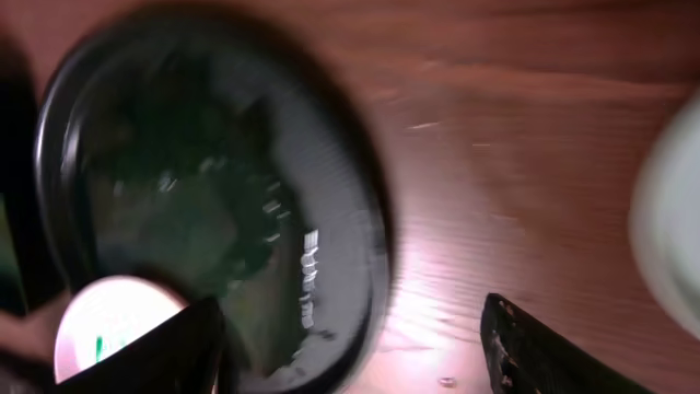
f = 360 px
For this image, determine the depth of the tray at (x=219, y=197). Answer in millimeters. The tray at (x=219, y=197) sits 295 millimeters from the camera.
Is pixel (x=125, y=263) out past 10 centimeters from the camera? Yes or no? yes
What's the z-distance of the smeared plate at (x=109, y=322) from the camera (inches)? The distance from the camera to the smeared plate at (x=109, y=322) is 14.8 inches.
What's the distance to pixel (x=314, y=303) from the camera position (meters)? The distance from the camera to pixel (x=314, y=303) is 0.288 meters.
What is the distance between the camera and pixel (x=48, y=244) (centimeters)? Pixel (x=48, y=244) sits 37.7 centimeters from the camera.
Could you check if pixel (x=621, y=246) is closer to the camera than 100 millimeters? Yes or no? no
